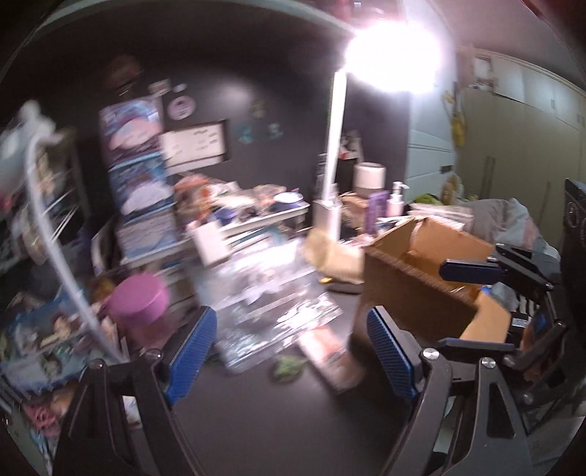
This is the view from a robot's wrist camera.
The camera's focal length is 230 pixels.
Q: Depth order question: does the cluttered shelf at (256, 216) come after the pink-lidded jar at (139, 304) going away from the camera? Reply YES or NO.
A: YES.
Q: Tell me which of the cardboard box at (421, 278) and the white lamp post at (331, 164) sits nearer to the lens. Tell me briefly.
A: The closer one is the cardboard box.
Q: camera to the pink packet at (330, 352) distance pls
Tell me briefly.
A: Approximately 12 in.
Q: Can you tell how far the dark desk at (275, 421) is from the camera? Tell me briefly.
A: 9 in, roughly.
